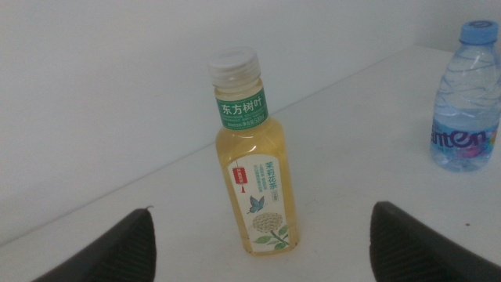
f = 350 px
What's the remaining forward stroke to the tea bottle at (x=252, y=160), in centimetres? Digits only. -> 16.4
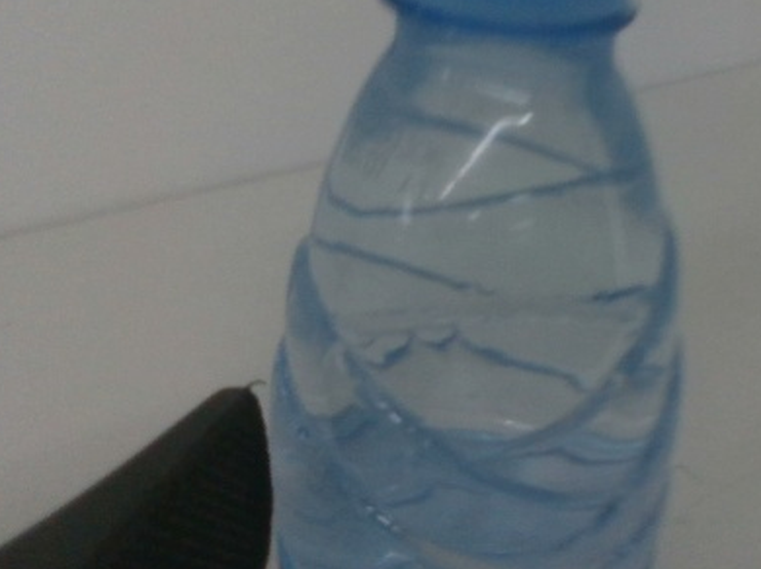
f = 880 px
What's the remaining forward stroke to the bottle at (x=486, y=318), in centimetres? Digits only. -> 16.4
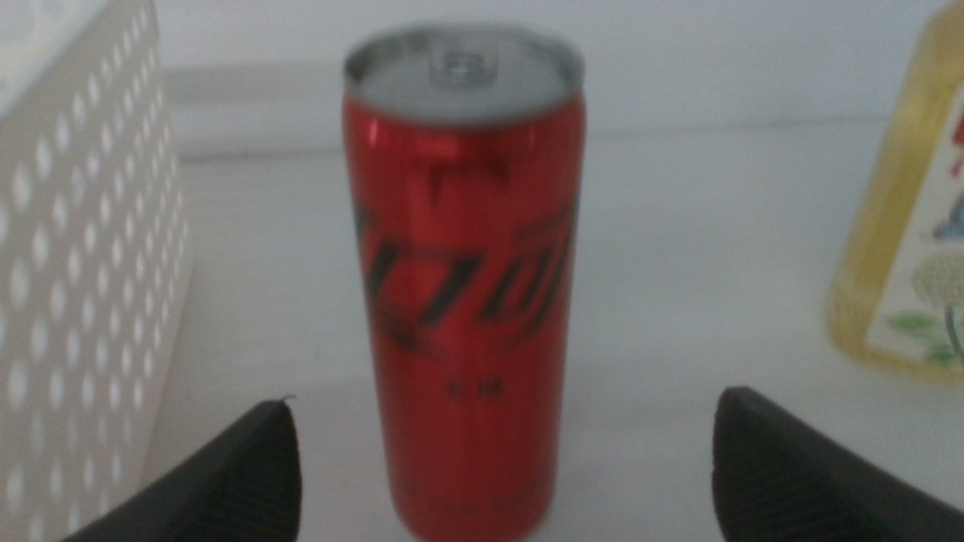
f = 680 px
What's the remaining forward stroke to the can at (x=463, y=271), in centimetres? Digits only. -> 3.7
